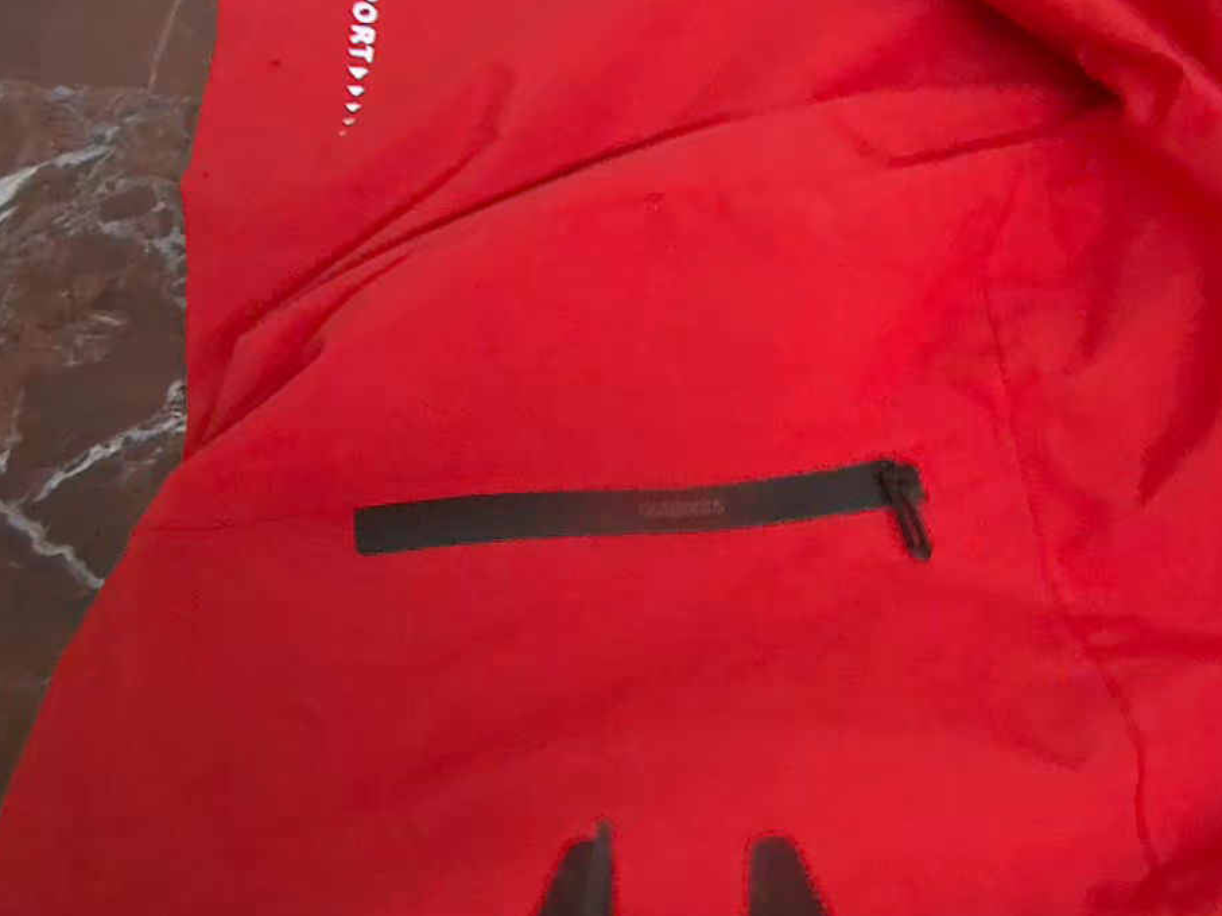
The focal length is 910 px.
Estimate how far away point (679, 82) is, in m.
0.34
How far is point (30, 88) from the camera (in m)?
0.36
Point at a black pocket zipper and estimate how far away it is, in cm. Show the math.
Position in the image: (862, 489)
Opposite edges: (387, 504), (919, 510)
Size in the image = sqrt((919 - 387)^2 + (510 - 504)^2) = 532 px
Actual size: about 16.3 cm
Distance from the camera = focal length * actual size / size in the image = 910 * 16.3 / 532 = 27.9 cm
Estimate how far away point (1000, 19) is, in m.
0.36
